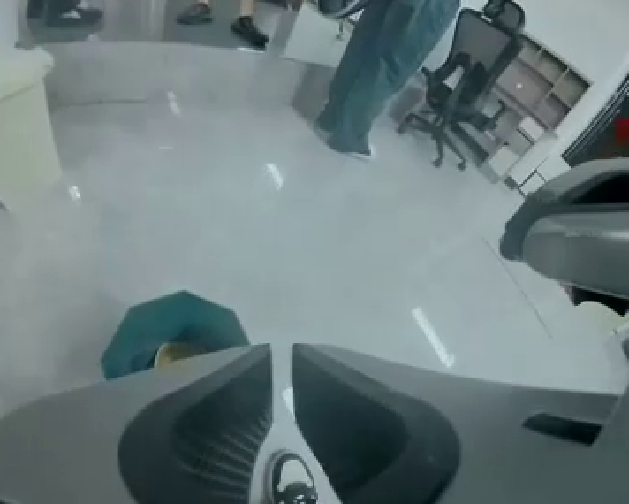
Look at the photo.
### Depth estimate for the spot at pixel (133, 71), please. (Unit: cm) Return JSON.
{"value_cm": 84.1}

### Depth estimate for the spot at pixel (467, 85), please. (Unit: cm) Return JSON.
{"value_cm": 147.1}

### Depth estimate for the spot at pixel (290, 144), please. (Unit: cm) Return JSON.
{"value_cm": 126.0}

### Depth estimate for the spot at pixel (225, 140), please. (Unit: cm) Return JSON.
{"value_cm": 107.8}

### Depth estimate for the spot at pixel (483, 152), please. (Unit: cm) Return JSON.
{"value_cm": 254.9}

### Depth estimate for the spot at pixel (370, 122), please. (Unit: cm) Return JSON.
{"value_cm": 131.2}

